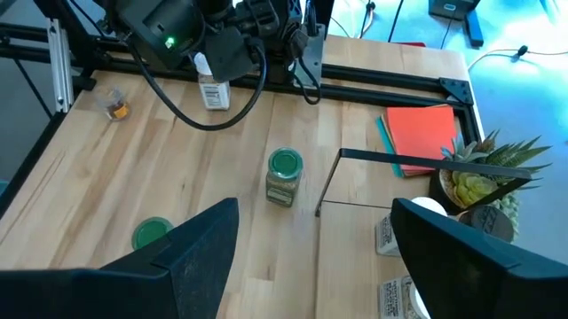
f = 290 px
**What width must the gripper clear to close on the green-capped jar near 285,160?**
The green-capped jar near 285,160: about 4.3 cm.

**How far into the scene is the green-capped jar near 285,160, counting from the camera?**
It's 36.8 cm away.

